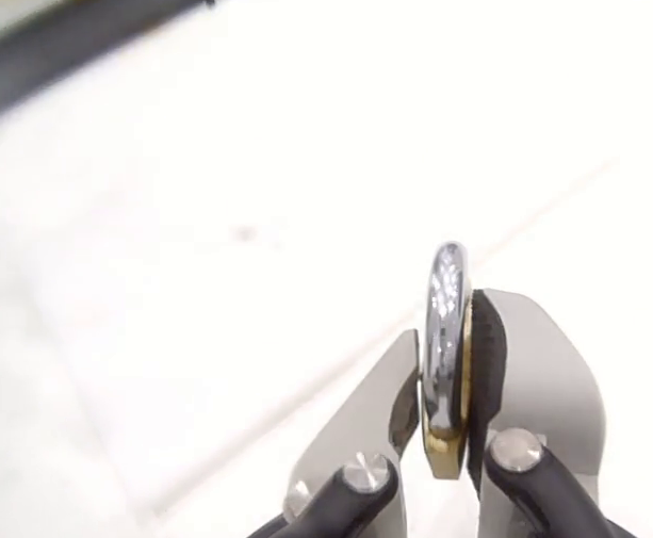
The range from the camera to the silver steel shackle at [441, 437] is 9.9 cm.
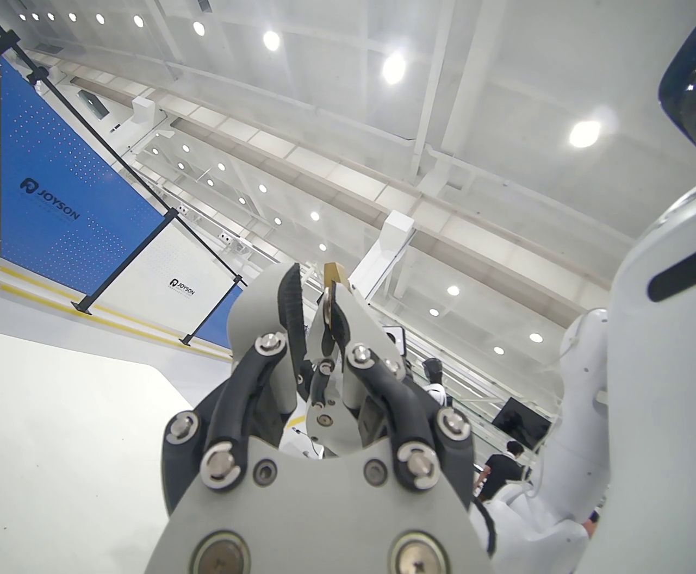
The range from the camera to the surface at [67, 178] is 154.7 cm.
